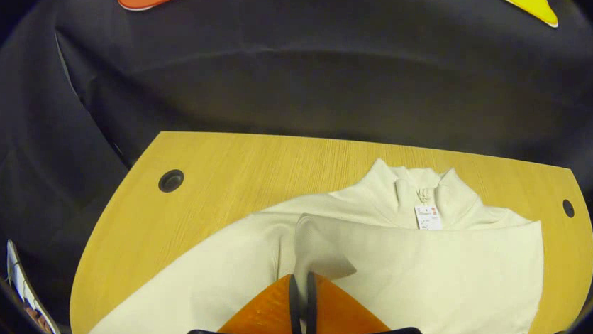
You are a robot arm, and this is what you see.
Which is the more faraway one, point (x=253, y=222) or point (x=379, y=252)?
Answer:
point (x=253, y=222)
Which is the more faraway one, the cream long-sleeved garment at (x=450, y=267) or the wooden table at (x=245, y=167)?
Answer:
the wooden table
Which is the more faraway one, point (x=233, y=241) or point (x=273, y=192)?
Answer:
point (x=273, y=192)
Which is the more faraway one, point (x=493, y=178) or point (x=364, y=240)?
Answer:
point (x=493, y=178)
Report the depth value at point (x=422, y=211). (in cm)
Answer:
28.7 cm
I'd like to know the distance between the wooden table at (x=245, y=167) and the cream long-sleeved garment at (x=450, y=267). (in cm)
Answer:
37.3 cm
